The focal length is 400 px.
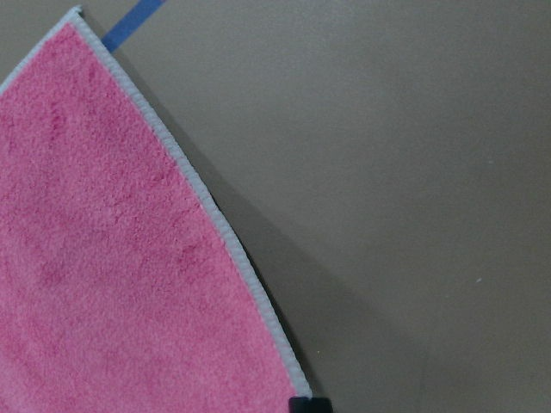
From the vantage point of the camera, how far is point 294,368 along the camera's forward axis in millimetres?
184

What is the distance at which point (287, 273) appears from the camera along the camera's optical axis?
191 millimetres

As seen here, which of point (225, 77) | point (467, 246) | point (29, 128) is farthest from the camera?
point (29, 128)

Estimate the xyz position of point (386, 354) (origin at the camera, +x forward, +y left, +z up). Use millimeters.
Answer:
(181, -51, -68)

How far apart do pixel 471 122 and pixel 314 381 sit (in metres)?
0.137

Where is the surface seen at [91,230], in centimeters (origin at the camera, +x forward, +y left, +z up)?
(21.0, 9.6, -1.3)

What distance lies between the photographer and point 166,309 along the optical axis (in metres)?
0.203

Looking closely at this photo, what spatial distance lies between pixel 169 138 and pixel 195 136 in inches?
0.54

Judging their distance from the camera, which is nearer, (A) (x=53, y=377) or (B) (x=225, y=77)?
(B) (x=225, y=77)

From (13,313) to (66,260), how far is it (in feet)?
0.162

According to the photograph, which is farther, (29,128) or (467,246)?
(29,128)

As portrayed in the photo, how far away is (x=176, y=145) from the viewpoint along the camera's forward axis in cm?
20.1

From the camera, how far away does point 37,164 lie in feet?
0.714

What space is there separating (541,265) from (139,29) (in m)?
0.219

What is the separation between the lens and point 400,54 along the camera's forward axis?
0.178 meters

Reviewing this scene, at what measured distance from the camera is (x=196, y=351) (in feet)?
0.655

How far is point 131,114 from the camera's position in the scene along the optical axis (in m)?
0.205

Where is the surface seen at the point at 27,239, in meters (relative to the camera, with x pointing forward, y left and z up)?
(0.220, 0.137, -0.019)

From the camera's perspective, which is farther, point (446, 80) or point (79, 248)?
point (79, 248)

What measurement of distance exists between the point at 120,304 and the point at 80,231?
0.044 metres

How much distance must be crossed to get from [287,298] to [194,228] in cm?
5.7

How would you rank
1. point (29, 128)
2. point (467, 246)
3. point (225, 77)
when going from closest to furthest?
1. point (467, 246)
2. point (225, 77)
3. point (29, 128)

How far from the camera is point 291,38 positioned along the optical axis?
0.189 m
